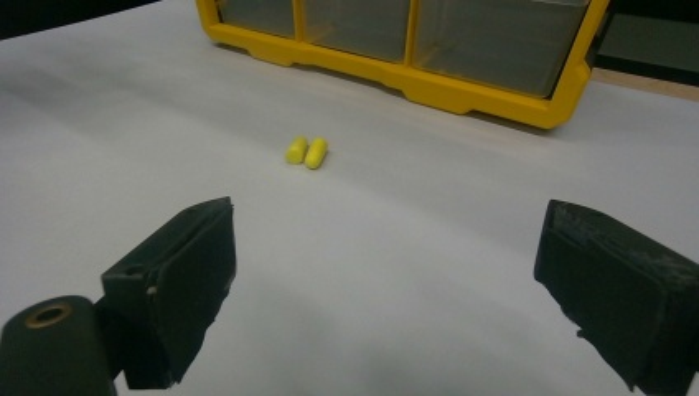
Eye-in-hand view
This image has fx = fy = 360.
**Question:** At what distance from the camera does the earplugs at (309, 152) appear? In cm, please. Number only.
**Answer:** 25.1

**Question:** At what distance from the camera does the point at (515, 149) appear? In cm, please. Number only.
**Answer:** 26.7

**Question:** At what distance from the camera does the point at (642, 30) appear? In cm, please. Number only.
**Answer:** 151.6

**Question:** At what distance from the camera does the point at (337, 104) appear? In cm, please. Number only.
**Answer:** 31.9

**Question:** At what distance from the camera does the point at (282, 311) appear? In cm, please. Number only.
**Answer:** 17.0

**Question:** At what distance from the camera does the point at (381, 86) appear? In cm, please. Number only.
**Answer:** 34.6

